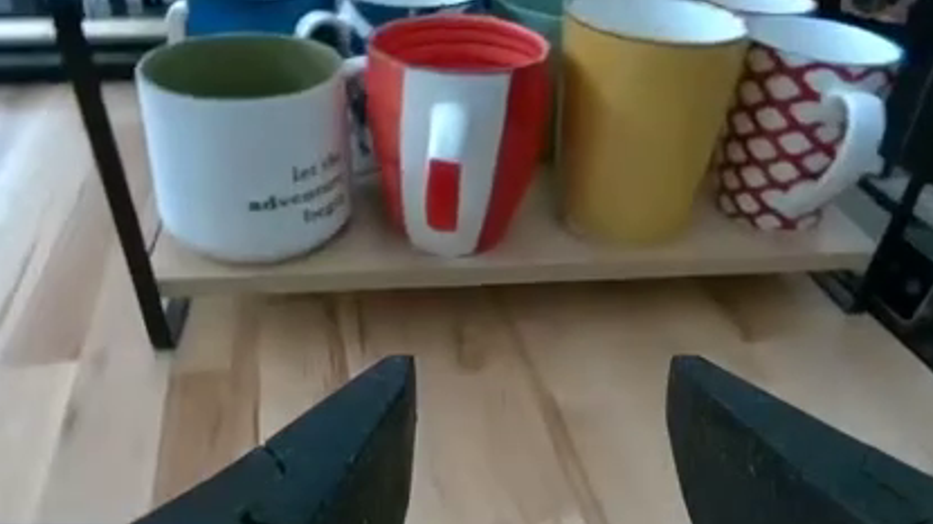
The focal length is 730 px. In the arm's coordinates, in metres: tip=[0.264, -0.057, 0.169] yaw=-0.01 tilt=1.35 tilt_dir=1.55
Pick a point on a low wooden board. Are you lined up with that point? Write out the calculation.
Low wooden board: at (369, 259)
Going straight down, the gripper lands: below the picture
Error right in the picture ~ -0.063 m
Error up in the picture ~ 0.239 m
Picture right, in the arm's axes = (cos(yaw), sin(yaw)) = (cos(-0.01), sin(-0.01)) = (1.000, -0.010)
Picture up, in the arm's axes = (-sin(yaw), cos(yaw)) = (0.010, 1.000)
Move = error right * picture right + error up * picture up = -0.063 * (1.000, -0.010) + 0.239 * (0.010, 1.000) = (-0.061, 0.240) m
Target = tip + move = (0.264, -0.057) + (-0.061, 0.240) = (0.203, 0.183) m
Length of the move = sqrt((-0.061)**2 + 0.240**2) = 0.248 m
Lined up (within 0.02 m)? 0.248 >= 0.02, so no
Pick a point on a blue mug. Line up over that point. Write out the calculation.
Blue mug: at (228, 12)
Going straight down, the gripper lands: below the picture
Error right in the picture ~ -0.152 m
Error up in the picture ~ 0.331 m
Picture right, in the arm's axes = (cos(yaw), sin(yaw)) = (cos(-0.01), sin(-0.01)) = (1.000, -0.010)
Picture up, in the arm's axes = (-sin(yaw), cos(yaw)) = (0.010, 1.000)
Move = error right * picture right + error up * picture up = -0.152 * (1.000, -0.010) + 0.331 * (0.010, 1.000) = (-0.149, 0.333) m
Target = tip + move = (0.264, -0.057) + (-0.149, 0.333) = (0.115, 0.276) m
Length of the move = sqrt((-0.149)**2 + 0.333**2) = 0.365 m
Lined up before moving (within 0.02 m)? 0.365 >= 0.02, so no
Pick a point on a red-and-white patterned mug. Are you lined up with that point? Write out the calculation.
Red-and-white patterned mug: at (799, 147)
Going straight down, the gripper lands: below the picture
Error right in the picture ~ 0.159 m
Error up in the picture ~ 0.276 m
Picture right, in the arm's axes = (cos(yaw), sin(yaw)) = (cos(-0.01), sin(-0.01)) = (1.000, -0.010)
Picture up, in the arm's axes = (-sin(yaw), cos(yaw)) = (0.010, 1.000)
Move = error right * picture right + error up * picture up = 0.159 * (1.000, -0.010) + 0.276 * (0.010, 1.000) = (0.162, 0.274) m
Target = tip + move = (0.264, -0.057) + (0.162, 0.274) = (0.426, 0.217) m
Length of the move = sqrt(0.162**2 + 0.274**2) = 0.318 m
Lined up (within 0.02 m)? 0.318 >= 0.02, so no
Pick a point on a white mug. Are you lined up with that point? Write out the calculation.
White mug: at (223, 131)
Going straight down, the gripper lands: below the picture
Error right in the picture ~ -0.125 m
Error up in the picture ~ 0.223 m
Picture right, in the arm's axes = (cos(yaw), sin(yaw)) = (cos(-0.01), sin(-0.01)) = (1.000, -0.010)
Picture up, in the arm's axes = (-sin(yaw), cos(yaw)) = (0.010, 1.000)
Move = error right * picture right + error up * picture up = -0.125 * (1.000, -0.010) + 0.223 * (0.010, 1.000) = (-0.123, 0.224) m
Target = tip + move = (0.264, -0.057) + (-0.123, 0.224) = (0.141, 0.167) m
Length of the move = sqrt((-0.123)**2 + 0.224**2) = 0.256 m
Lined up (within 0.02 m)? 0.256 >= 0.02, so no
